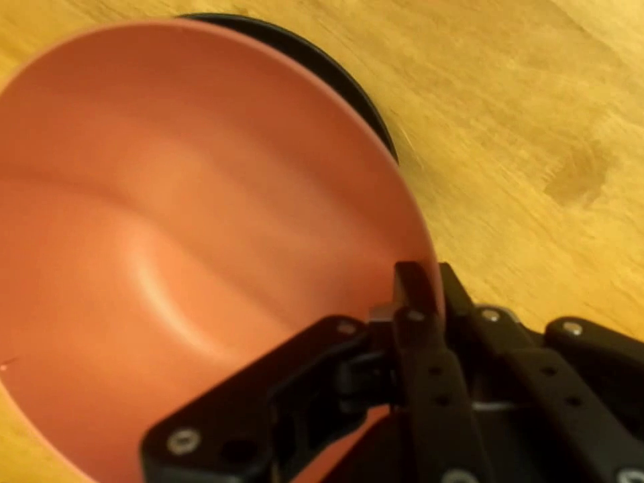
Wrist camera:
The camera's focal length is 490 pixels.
Could you estimate how far the pink bowl at <184, 188> is from the camera? Use cm.
About 20.5 cm.
The spot at <596, 113> is how far from the camera? Use cm.
The depth is 27.2 cm.
What distance is the spot at <530, 57> from the camera at? Use cm.
It's roughly 26.6 cm from the lens.
Estimate the distance between the camera and the spot at <138, 407>. Use cm.
21.0 cm.
If I drew a straight line from the spot at <451, 108> to the pink bowl at <184, 188>, how long would it be? Use cm.
roughly 15.8 cm
Distance of the spot at <416, 373> from the lens? Use cm.
I'd say 9.6 cm.
Which is closer: the spot at <430, 315>, the spot at <338, 75>?
the spot at <430, 315>
Distance of the spot at <451, 108> from the lens? Use cm.
Around 27.8 cm.
